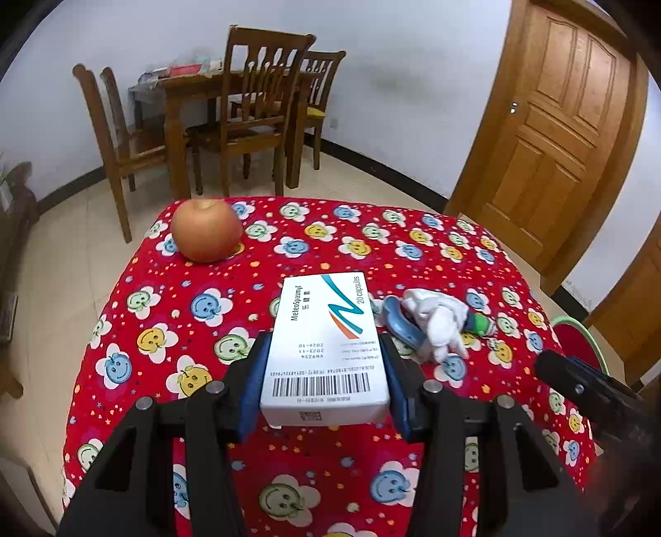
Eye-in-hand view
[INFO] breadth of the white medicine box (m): 0.047
